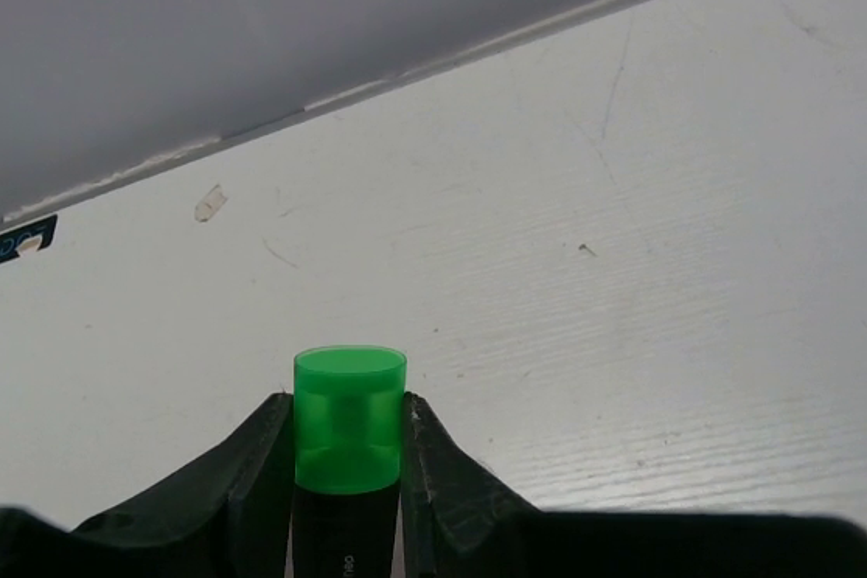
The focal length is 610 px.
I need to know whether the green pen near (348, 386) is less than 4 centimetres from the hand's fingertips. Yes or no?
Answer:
Yes
